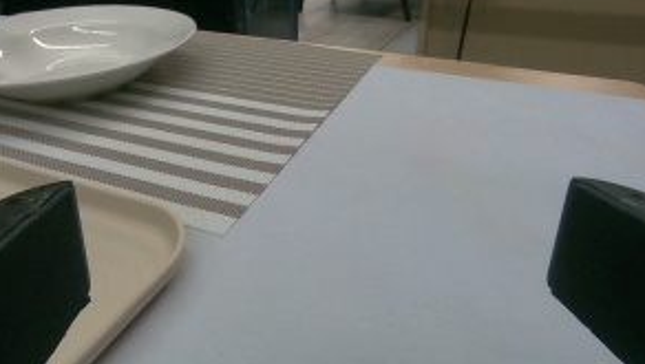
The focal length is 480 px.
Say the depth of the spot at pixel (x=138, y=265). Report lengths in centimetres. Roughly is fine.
20
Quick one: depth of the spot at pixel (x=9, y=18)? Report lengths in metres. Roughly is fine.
0.43
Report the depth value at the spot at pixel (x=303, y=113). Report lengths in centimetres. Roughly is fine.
34
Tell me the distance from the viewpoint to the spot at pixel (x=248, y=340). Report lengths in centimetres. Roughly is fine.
17
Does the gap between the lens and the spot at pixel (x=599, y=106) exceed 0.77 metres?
no
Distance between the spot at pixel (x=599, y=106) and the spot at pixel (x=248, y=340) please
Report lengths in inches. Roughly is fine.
12
